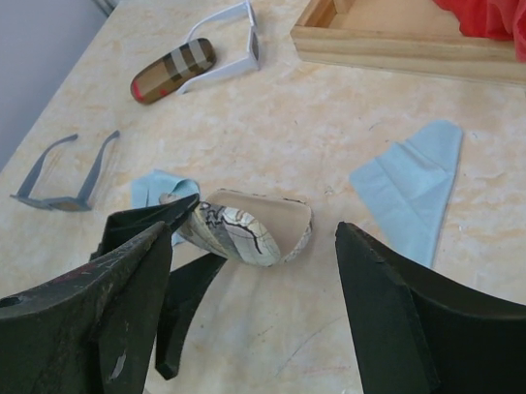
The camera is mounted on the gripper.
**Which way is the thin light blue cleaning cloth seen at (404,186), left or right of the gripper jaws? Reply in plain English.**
To center on the thin light blue cleaning cloth seen at (404,186), the arm must translate right.

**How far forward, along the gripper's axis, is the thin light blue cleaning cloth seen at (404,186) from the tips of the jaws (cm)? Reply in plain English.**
The remaining forward travel before the fingers are even with the thin light blue cleaning cloth seen at (404,186) is 16.9 cm.

